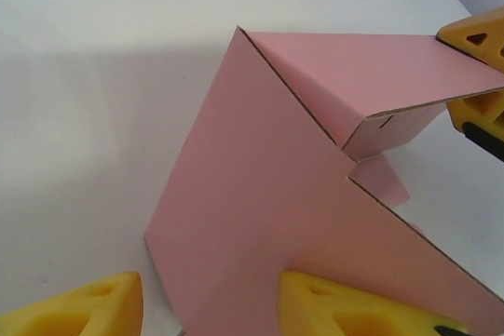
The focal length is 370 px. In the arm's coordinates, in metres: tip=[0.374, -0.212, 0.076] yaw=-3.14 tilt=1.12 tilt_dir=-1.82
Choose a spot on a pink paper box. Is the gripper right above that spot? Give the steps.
Pink paper box: at (269, 199)
Where the gripper would land: (142, 325)
Error right in the image ≈ 0.004 m
Error up in the image ≈ 0.017 m
Image right, in the arm's axes = (cos(yaw), sin(yaw)) = (cos(-3.14), sin(-3.14)) = (-1.000, -0.002)
Image up, in the arm's axes = (-sin(yaw), cos(yaw)) = (0.002, -1.000)
Move = error right × image right + error up × image up = 0.004 × (-1.000, -0.002) + 0.017 × (0.002, -1.000) = (-0.004, -0.017) m
Goal = tip + move = (0.374, -0.212) + (-0.004, -0.017) = (0.370, -0.229) m
Distance to move = √((-0.004)² + (-0.017)²) = 0.017 m
Lined up (within 0.02 m)? 0.017 < 0.02, so yes
